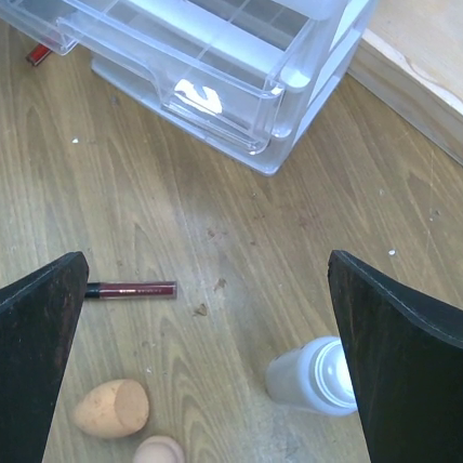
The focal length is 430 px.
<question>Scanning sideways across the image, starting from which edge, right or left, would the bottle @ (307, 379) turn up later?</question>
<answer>left</answer>
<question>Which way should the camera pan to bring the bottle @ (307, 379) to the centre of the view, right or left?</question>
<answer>right</answer>
